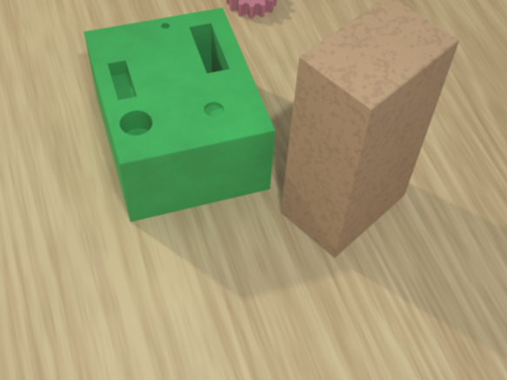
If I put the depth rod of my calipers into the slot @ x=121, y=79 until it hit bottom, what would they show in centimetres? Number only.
1.2
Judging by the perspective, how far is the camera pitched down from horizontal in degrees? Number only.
54
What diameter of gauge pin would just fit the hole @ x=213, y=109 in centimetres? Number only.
1.3
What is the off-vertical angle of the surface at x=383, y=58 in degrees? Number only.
90
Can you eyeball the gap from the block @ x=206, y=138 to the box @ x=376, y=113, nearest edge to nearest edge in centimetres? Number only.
1.9
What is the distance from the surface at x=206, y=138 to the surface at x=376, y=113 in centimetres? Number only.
12.7
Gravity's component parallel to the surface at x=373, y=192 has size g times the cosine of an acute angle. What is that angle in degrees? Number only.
0
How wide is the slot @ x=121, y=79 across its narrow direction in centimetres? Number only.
1.2
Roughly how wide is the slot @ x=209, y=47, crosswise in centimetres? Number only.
1.6
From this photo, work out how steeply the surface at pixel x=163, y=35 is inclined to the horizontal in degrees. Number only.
0
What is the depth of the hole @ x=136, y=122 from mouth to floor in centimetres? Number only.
1.8
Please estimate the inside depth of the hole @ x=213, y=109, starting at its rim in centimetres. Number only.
0.3
